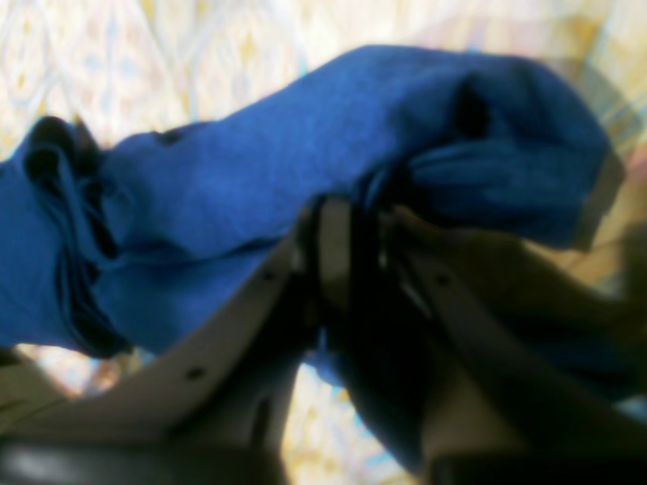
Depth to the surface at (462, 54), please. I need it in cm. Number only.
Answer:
13
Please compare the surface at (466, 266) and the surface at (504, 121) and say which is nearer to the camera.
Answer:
surface at (504, 121)
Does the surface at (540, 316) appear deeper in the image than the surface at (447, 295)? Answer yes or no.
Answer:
Yes
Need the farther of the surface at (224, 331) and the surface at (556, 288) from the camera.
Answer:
surface at (556, 288)
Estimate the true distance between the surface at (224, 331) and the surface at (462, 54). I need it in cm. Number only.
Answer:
12
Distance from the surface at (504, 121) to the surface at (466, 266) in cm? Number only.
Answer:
6
